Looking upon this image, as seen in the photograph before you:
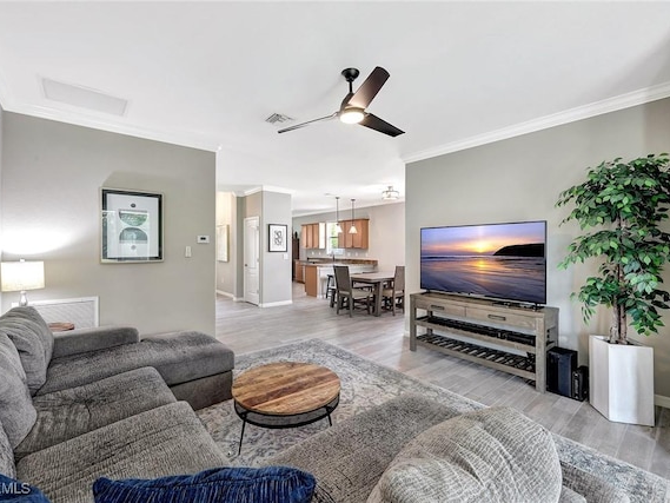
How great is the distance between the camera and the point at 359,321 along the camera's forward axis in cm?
563

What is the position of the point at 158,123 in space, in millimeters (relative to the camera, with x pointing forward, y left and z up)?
(3309, 1869, 1357)

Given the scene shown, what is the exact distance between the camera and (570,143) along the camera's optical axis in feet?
10.3

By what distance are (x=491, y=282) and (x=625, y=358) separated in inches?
48.9

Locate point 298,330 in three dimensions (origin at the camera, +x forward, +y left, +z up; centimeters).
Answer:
(497, 58, -124)

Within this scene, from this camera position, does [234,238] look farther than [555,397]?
Yes

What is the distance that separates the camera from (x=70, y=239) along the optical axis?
3.08 meters

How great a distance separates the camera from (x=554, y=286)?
3266 millimetres

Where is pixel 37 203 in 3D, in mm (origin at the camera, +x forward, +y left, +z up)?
(2899, 2792, 453)

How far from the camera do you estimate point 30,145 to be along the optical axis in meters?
2.87

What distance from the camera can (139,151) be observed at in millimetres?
3470

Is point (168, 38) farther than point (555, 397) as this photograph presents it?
No

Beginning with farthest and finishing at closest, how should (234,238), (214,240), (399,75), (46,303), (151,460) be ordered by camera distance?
(234,238)
(214,240)
(46,303)
(399,75)
(151,460)

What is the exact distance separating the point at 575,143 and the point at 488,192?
90 cm

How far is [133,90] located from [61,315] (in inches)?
88.2

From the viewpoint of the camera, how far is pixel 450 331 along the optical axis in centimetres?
369

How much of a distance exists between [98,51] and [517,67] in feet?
9.68

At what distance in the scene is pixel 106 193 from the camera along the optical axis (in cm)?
326

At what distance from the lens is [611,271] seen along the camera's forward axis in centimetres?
271

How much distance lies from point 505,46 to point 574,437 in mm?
2706

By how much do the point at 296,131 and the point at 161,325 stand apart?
8.86 ft

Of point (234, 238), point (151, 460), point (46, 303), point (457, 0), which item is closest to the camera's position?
point (151, 460)

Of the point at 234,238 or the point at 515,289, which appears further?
the point at 234,238
